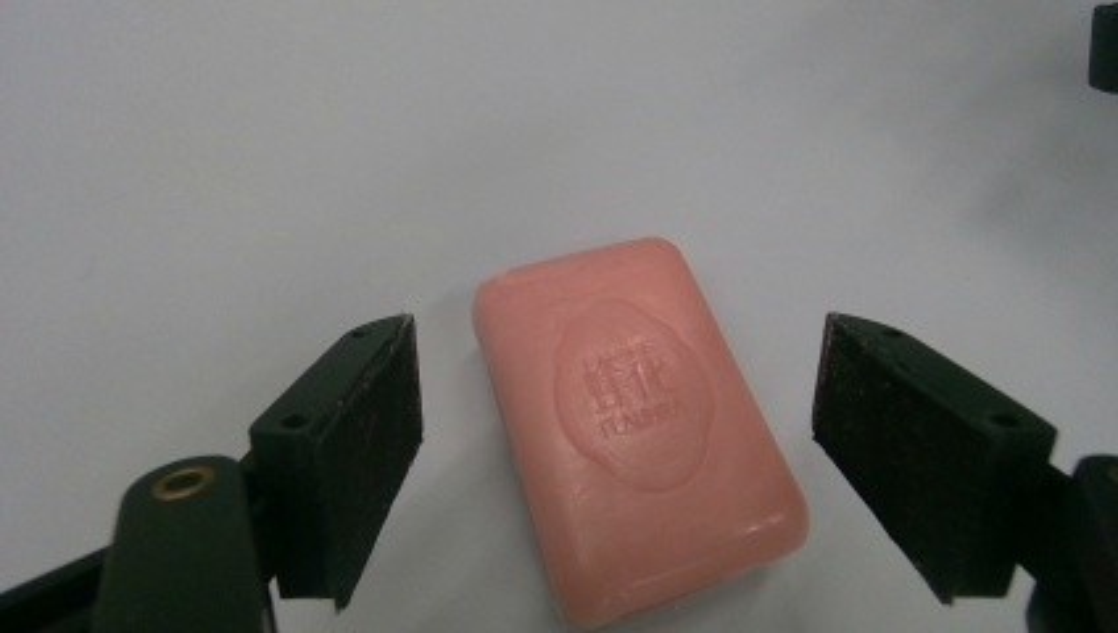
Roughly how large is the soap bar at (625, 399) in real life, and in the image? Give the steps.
True size ≈ 7.4 cm
Opposite edges: (573, 254), (693, 589)
Size in pixels = √((693 - 573)² + (589 - 254)²) = 356 px
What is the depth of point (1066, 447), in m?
0.142
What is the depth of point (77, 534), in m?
0.125
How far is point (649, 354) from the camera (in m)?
0.121
